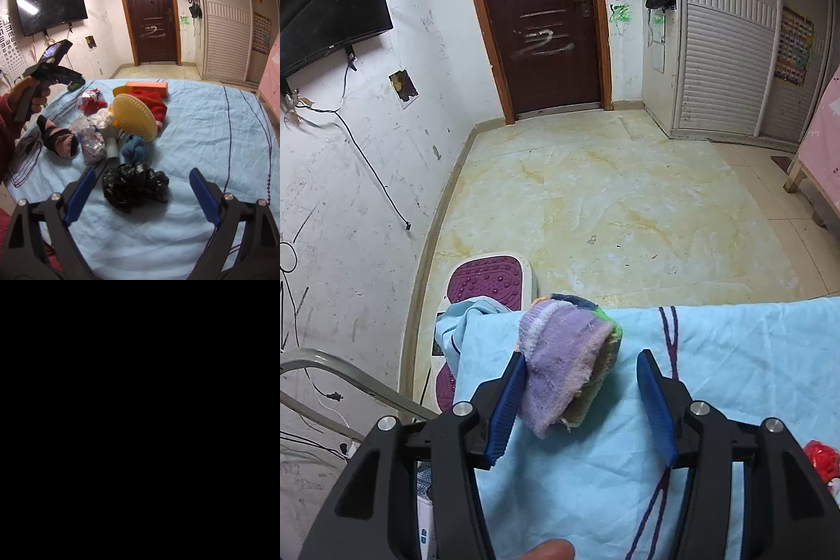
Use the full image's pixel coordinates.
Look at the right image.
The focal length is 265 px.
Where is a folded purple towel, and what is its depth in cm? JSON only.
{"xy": [566, 362], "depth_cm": 10.8}
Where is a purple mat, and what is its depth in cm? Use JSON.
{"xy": [488, 285], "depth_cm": 97.6}
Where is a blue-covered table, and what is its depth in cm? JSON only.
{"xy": [751, 345], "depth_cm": 13.0}
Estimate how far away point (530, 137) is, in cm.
166.0
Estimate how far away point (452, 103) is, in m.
1.38
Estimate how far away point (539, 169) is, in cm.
144.2
